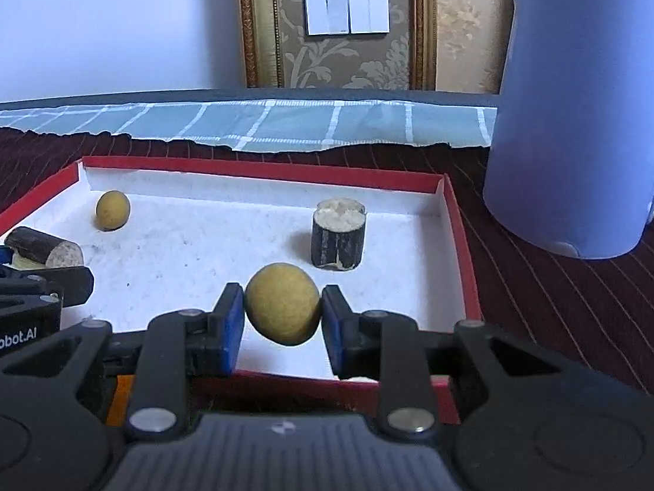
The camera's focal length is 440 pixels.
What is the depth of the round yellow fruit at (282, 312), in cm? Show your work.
Real size ~ 2.7 cm
Opposite edges: (282, 263), (282, 344)
Size in the image = 344 - 263 = 81 px
Distance from the camera = focal length * real size / size in the image = 440 * 2.7 / 81 = 14.7 cm
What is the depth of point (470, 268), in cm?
21.5
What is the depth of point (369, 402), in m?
0.162
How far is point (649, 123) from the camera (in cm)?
21.6
